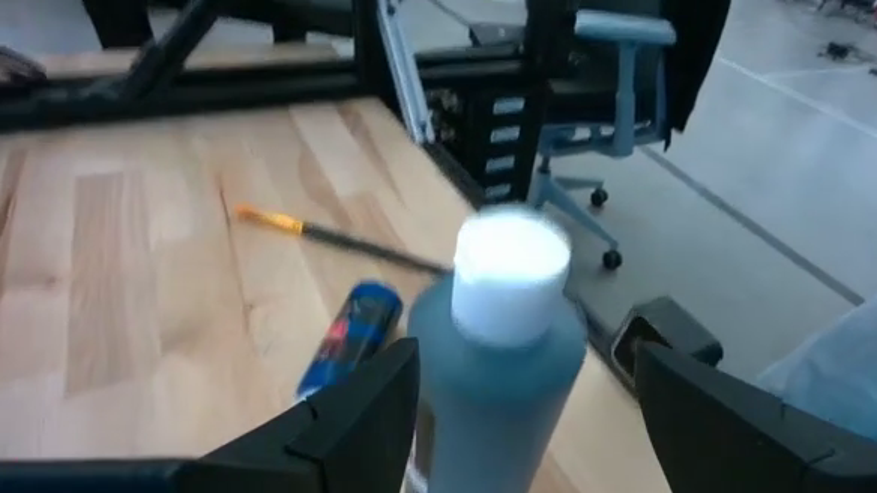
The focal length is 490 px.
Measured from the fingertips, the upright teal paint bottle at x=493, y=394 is 1.6 cm away.
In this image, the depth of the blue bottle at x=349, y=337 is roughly 25.0 cm.
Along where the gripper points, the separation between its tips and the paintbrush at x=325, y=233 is 24.3 cm.
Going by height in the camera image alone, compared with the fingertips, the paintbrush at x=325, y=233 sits higher.
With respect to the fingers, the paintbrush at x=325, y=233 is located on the left.
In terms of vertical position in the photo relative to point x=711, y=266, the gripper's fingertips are further down.
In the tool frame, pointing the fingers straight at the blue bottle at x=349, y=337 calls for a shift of 8.0 cm left and 6.0 cm down.
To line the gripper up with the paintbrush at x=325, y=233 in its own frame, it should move 12.6 cm left and 3.6 cm down.
